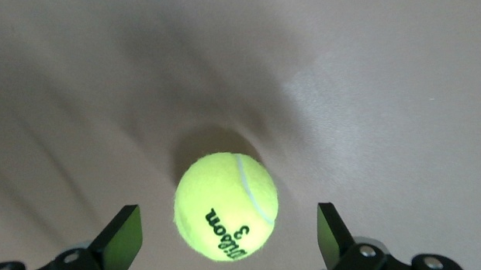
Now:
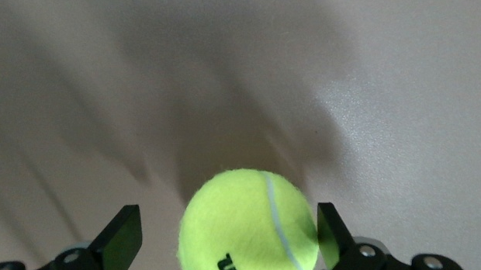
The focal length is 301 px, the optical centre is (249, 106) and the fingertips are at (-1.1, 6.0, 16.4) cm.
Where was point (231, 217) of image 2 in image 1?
[213, 184]
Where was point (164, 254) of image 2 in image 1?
[165, 237]
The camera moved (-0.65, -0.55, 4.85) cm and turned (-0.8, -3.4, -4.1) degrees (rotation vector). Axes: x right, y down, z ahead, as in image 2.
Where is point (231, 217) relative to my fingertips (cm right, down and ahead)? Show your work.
Same point in image 1: (213, 184)
Lens distortion: small
Without the rotation = (213, 184) rotated by (0.8, 3.4, 4.1) degrees = (226, 177)
Shift in y = 177 - 217 = -40 px
Pixels from centre = 177 - 106 = 71 px
Depth = (focal length * move down - pixels from centre * move ahead) / shift = (301 * (-0.55) - 71 * 4.85) / (-40) = (-165.55 - 344.35) / (-40) = -509.9 / (-40) = 12.7 cm
Right of the camera = (x - centre x) * depth / focal length = (231 - 249) * 12.7 / 301 = -0.8 cm
Down from the camera = (y - centre y) * depth / focal length = (217 - 106) * 12.7 / 301 = 4.7 cm
Offset = (right, down, depth) - fingertips = (-0.8, 4.7, 12.7) - (-1.1, 6.0, 16.4) = (0.3, -1.3, -3.7) cm
Between the fingers? maybe
